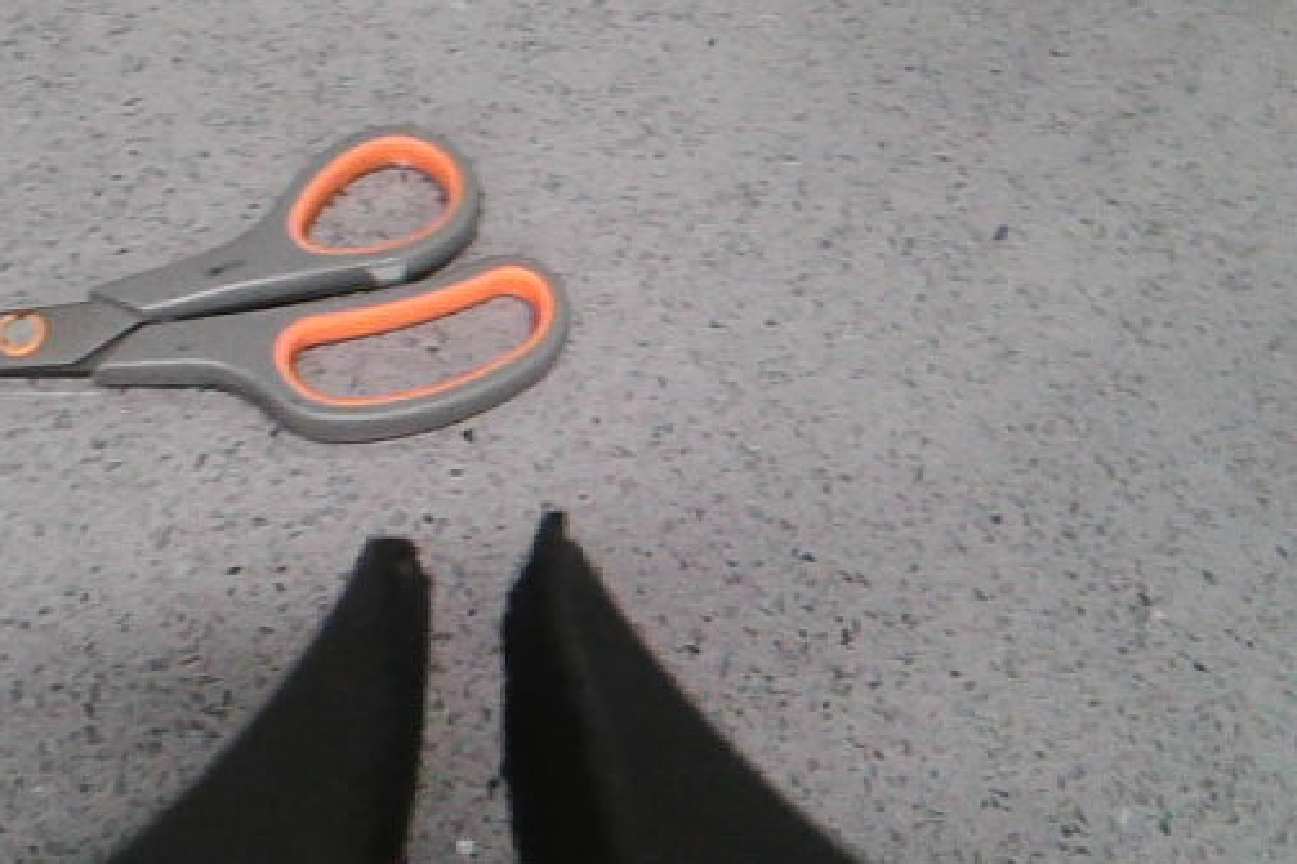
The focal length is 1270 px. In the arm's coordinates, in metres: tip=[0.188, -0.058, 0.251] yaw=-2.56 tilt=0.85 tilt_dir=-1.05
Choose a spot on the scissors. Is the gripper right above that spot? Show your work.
Scissors: pixel (228, 318)
Where the gripper would land: (384, 800)
Gap right in the image ≈ -0.039 m
Gap up in the image ≈ 0.097 m
Image right, in the arm's axes = (cos(yaw), sin(yaw)) = (cos(-2.56), sin(-2.56)) = (-0.836, -0.549)
Image up, in the arm's axes = (-sin(yaw), cos(yaw)) = (0.549, -0.836)
Move = gap right × image right + gap up × image up = -0.039 × (-0.836, -0.549) + 0.097 × (0.549, -0.836) = (0.086, -0.060) m
New position = tip + move = (0.188, -0.058) + (0.086, -0.060) = (0.274, -0.118) m
Length of the move = √(0.086² + (-0.060)²) = 0.105 m
Lined up (within 0.02 m)? 0.105 ≥ 0.02, so no
